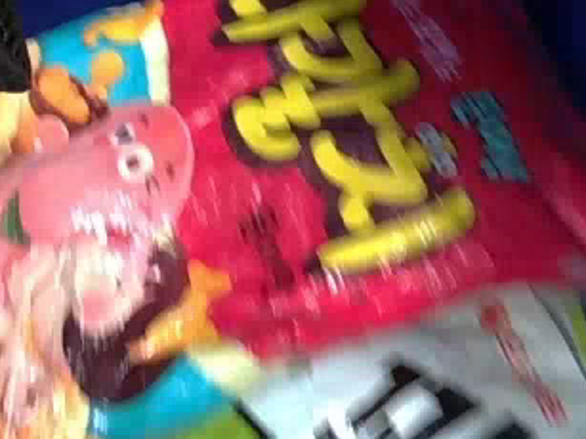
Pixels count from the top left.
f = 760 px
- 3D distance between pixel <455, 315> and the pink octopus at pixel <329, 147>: 68 mm
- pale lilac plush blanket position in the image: no pale lilac plush blanket visible
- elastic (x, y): can't see any elastic
